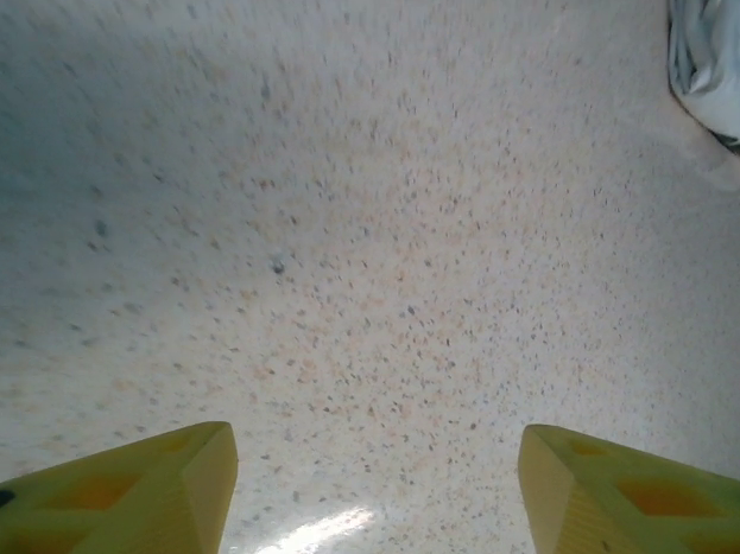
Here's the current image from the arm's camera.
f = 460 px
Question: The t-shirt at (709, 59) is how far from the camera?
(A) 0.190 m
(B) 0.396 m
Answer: B

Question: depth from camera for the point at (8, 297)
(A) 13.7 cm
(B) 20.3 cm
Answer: A

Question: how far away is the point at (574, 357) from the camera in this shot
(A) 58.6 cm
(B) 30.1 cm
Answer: B

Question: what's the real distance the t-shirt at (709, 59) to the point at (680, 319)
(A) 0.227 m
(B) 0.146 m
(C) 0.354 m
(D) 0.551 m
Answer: A

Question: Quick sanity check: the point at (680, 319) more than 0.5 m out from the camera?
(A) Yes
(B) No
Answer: B

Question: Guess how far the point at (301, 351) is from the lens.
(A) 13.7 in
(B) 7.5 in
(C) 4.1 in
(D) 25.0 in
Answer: B

